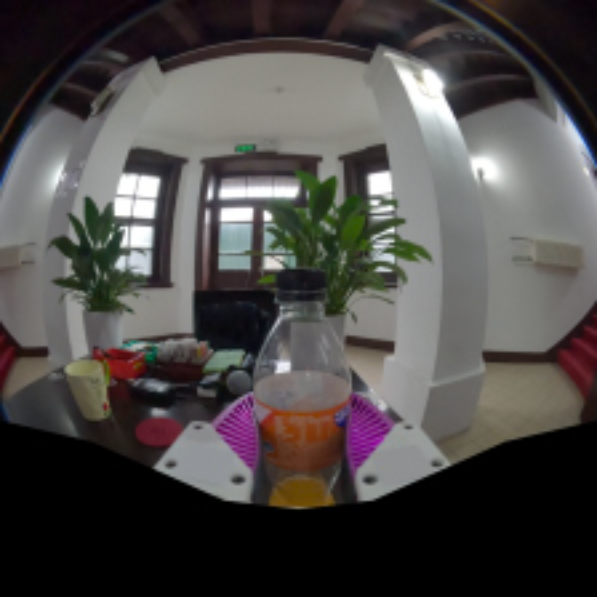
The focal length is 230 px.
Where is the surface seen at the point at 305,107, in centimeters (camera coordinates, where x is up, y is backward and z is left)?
(248.1, -228.3, -6.7)

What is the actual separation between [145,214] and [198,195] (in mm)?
929

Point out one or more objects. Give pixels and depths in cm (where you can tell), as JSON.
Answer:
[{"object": "dark chair", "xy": [235, 321], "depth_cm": 101.9}, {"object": "clear bottle", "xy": [302, 401]}, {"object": "table", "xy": [54, 427]}, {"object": "yellow cup", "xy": [91, 390]}]

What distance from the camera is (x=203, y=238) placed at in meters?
3.246

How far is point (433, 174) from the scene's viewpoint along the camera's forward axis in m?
0.910

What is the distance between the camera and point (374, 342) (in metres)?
3.342

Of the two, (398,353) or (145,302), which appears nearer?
(398,353)

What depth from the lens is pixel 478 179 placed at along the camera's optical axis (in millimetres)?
1979

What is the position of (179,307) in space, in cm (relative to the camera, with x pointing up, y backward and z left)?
(-16.4, -327.4, 186.1)

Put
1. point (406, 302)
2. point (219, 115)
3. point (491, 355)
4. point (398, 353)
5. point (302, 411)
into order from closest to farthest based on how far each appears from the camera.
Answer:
point (302, 411)
point (406, 302)
point (398, 353)
point (491, 355)
point (219, 115)

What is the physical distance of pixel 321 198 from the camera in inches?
20.54

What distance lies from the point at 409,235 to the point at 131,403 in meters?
1.433

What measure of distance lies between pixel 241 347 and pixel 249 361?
0.454 m

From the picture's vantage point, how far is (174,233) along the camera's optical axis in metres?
3.142

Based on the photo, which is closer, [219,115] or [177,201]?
[219,115]

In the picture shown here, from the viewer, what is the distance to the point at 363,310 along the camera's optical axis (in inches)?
136.69

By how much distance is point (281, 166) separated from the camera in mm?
3394

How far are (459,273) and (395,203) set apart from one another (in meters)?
0.644
